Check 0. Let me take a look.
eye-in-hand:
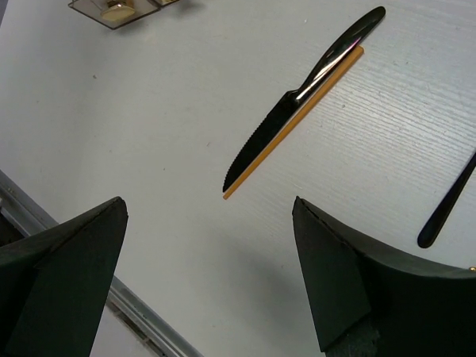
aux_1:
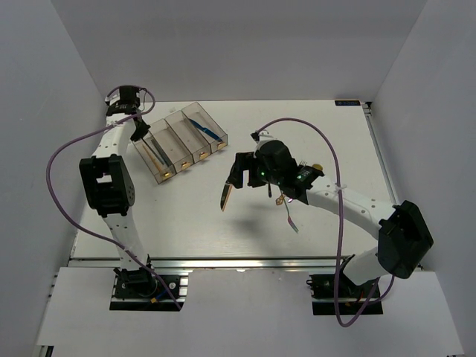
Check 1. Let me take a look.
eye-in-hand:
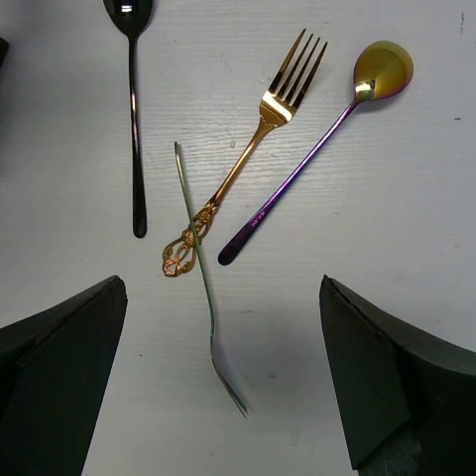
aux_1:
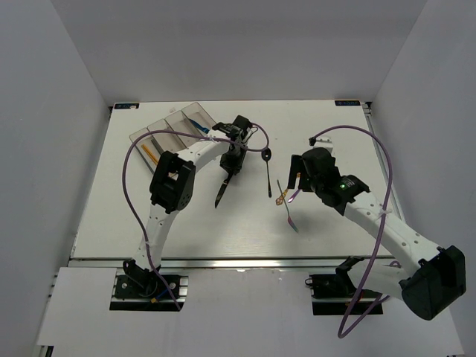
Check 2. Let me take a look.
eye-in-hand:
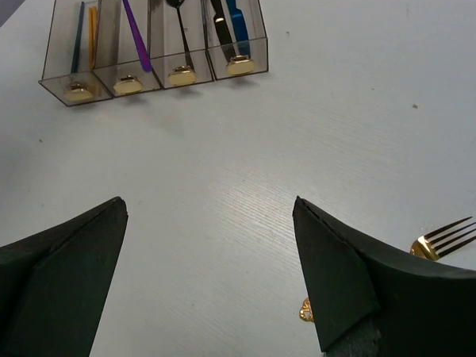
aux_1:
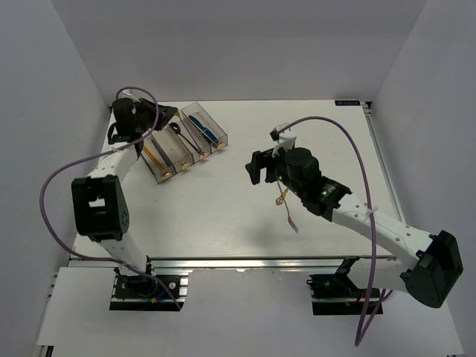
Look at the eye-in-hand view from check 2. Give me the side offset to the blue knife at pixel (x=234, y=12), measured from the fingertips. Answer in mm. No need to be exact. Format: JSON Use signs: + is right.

{"right_mm": 22}

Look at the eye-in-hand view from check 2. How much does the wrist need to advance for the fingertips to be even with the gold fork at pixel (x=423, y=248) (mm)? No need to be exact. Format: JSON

{"result_mm": 65}

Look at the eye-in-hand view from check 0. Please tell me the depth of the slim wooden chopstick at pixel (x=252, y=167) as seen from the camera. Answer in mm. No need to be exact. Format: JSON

{"result_mm": 311}

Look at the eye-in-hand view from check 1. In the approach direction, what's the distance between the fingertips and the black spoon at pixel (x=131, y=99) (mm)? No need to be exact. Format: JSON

{"result_mm": 194}

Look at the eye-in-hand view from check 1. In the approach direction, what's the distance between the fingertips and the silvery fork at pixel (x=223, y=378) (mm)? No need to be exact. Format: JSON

{"result_mm": 28}

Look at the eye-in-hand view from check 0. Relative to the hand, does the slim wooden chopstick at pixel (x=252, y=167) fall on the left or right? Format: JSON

{"result": "right"}

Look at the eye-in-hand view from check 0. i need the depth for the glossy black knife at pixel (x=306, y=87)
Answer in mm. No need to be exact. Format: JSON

{"result_mm": 288}

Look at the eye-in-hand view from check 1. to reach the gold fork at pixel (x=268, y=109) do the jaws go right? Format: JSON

{"result": true}

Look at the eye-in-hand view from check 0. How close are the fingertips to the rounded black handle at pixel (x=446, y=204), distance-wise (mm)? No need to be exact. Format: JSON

{"result_mm": 203}

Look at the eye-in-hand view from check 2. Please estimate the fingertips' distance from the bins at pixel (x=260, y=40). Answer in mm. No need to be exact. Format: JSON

{"result_mm": 305}

